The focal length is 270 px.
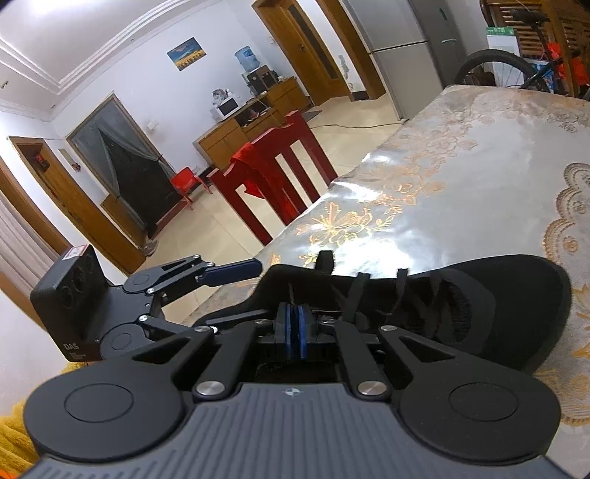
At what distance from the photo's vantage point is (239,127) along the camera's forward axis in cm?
334.7

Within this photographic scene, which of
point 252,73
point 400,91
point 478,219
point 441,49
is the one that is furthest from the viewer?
point 252,73

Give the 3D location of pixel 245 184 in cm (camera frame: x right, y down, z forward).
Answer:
(-15.0, -17.5, 84.2)

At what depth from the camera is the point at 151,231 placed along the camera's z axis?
322.5 centimetres

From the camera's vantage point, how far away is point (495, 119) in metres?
0.35

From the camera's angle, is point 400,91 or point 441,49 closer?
point 441,49

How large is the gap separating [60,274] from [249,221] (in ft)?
2.26

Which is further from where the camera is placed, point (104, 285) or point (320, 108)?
point (320, 108)

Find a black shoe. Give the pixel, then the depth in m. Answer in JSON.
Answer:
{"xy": [479, 305], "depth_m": 0.139}

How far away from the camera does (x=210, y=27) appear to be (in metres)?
2.93

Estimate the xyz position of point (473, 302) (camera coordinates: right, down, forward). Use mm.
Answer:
(113, 39, 142)

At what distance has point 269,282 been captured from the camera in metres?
0.19

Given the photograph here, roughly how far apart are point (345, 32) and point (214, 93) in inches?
75.72

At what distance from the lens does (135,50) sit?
101.43 inches

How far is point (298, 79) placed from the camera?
3462 millimetres

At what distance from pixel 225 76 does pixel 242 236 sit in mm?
2651

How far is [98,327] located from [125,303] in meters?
0.04

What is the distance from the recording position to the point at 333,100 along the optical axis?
11.487 ft
